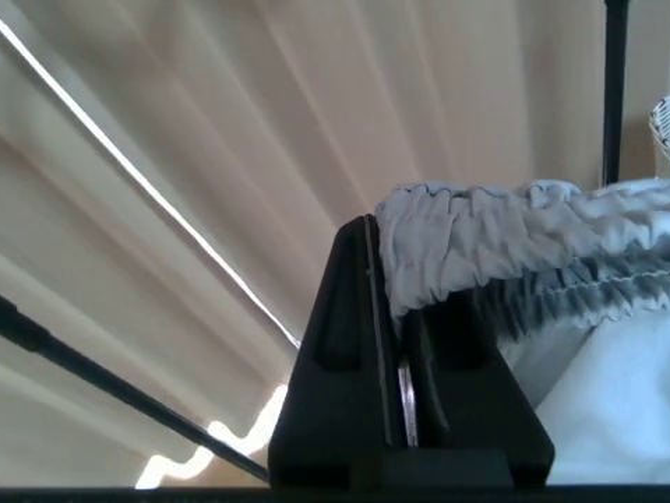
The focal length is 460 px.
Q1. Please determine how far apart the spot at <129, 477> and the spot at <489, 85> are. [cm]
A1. Roughly 132.6 centimetres.

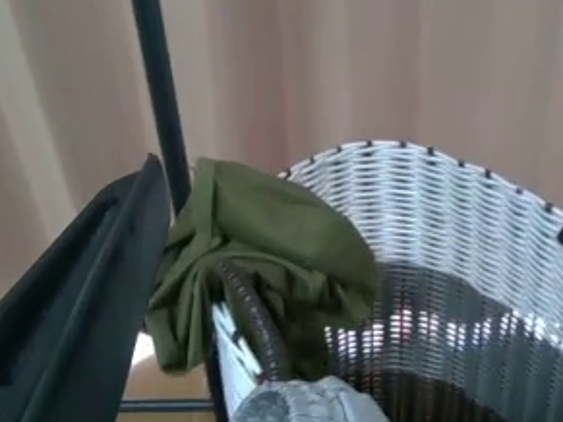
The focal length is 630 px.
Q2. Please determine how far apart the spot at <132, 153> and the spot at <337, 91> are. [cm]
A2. Roughly 32.0 centimetres.

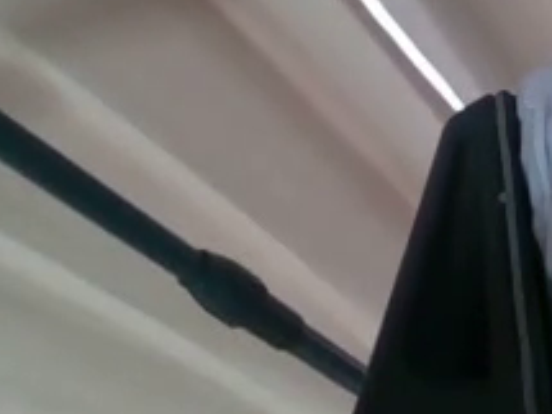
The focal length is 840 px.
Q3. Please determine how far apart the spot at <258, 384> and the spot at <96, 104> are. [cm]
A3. Roughly 58.0 centimetres.

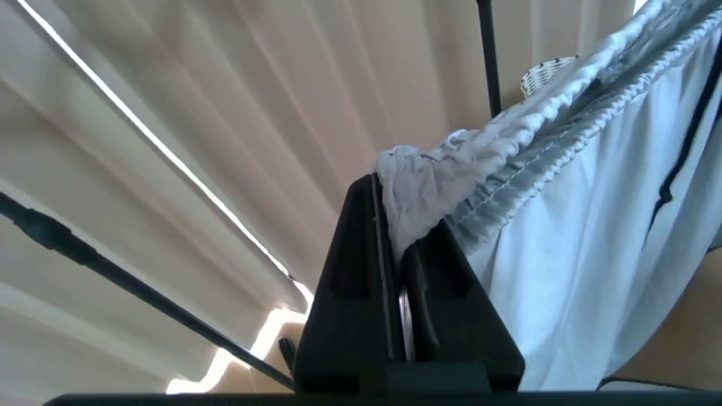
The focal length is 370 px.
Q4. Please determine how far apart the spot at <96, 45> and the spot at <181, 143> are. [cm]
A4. Roughly 22.7 centimetres.

